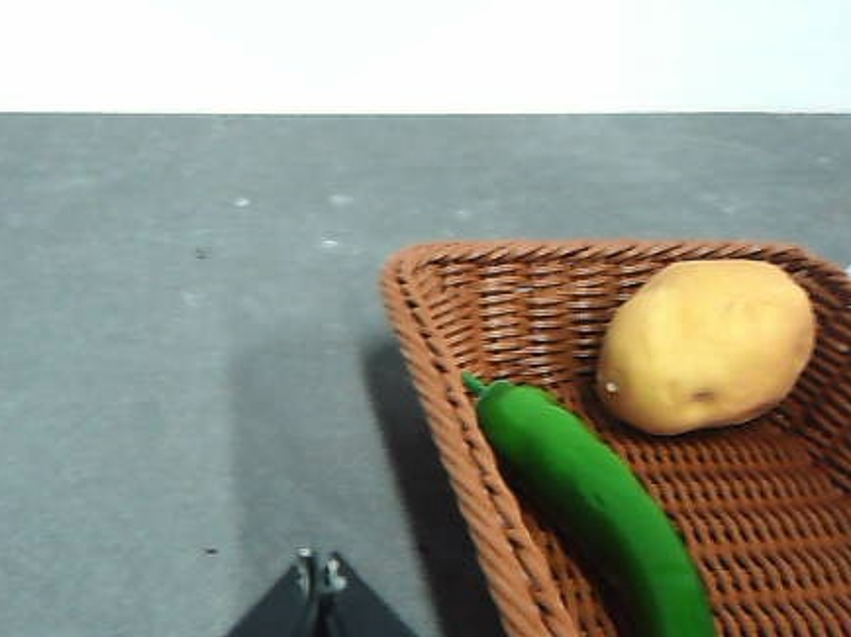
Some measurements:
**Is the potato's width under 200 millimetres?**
yes

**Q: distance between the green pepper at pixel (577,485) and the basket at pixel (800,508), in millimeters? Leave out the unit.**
96

